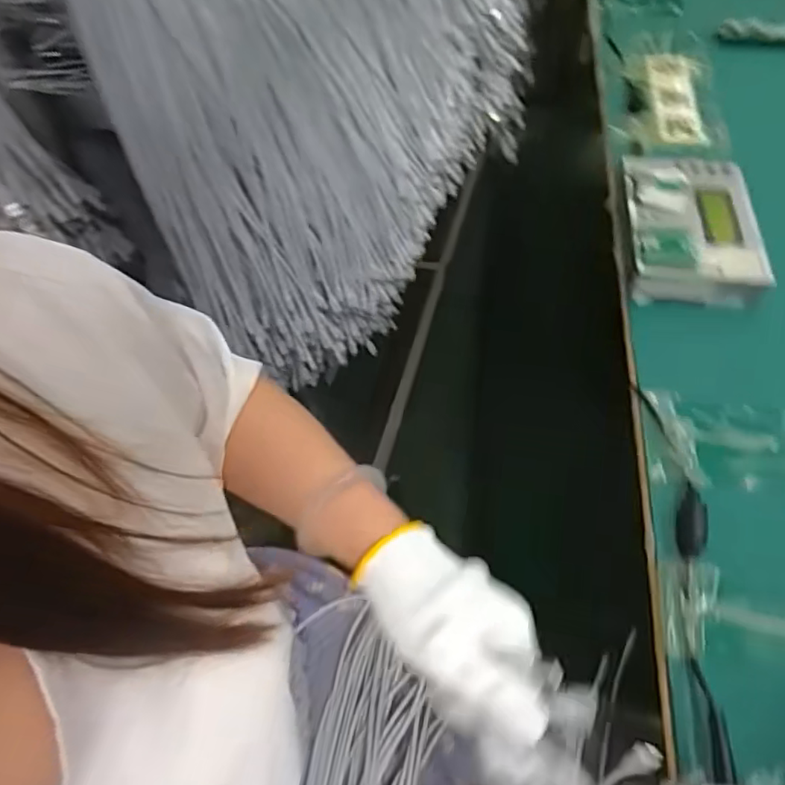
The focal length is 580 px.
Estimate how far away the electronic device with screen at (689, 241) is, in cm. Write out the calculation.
Edge pixels: (626, 233), (761, 234)
Real size ≈ 11.0 cm
Apparent size = √((761 − 626)² + (234 − 233)²) = 135 px
Distance from the camera = focal length × real size ÷ apparent size = 580 × 11.0 ÷ 135 = 47.3 cm
